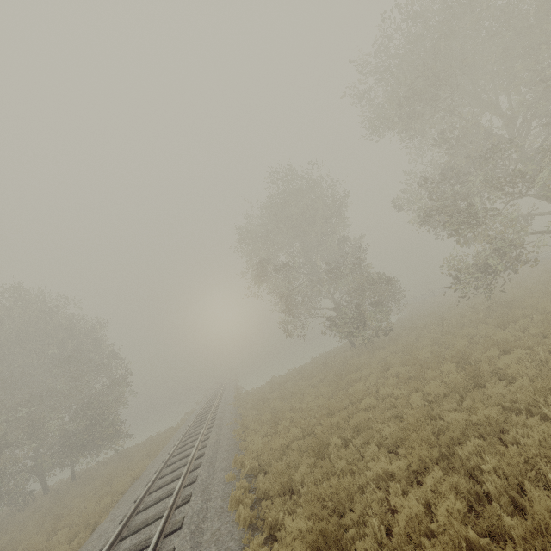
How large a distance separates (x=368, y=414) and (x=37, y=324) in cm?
2447

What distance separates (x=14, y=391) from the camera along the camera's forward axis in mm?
19312

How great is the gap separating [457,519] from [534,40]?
67.3ft

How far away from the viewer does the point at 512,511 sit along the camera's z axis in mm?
4180

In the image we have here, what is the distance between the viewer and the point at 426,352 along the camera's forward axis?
12.7 m

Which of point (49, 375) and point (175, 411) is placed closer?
point (49, 375)

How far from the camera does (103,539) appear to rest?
8.34m

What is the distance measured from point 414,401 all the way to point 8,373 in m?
28.6

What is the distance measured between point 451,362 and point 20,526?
2479 centimetres

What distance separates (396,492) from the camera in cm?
545

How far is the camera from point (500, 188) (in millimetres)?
13352

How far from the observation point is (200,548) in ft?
19.4

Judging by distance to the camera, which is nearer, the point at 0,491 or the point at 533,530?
the point at 533,530

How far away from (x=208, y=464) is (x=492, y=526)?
9627 mm

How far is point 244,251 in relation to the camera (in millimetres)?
26984

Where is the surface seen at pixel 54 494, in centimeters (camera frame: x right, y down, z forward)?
(-1619, 1607, 2020)

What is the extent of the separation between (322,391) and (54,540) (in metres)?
12.7

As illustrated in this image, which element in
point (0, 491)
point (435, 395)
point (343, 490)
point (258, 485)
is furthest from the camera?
point (0, 491)

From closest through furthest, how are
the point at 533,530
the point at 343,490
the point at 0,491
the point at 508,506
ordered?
the point at 533,530
the point at 508,506
the point at 343,490
the point at 0,491

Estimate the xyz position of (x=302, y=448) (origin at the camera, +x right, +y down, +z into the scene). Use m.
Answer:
(0.89, 5.66, 8.99)

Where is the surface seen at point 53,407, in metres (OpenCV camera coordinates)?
(-16.38, 9.77, 20.36)

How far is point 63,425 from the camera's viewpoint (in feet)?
65.2

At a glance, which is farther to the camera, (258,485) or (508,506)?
(258,485)
